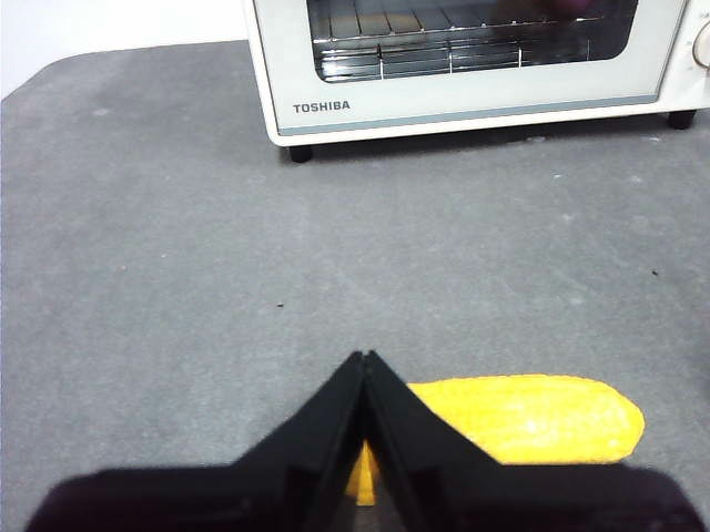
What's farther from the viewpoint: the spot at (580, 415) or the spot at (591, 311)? spot at (591, 311)
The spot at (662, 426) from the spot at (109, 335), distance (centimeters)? 28.9
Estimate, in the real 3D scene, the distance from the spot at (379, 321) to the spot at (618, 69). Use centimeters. 26.7
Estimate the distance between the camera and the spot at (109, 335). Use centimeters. 29.1
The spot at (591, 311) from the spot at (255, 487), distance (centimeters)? 26.3
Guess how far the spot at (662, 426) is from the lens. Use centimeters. 22.5
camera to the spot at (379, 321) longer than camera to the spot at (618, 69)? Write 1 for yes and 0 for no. 0
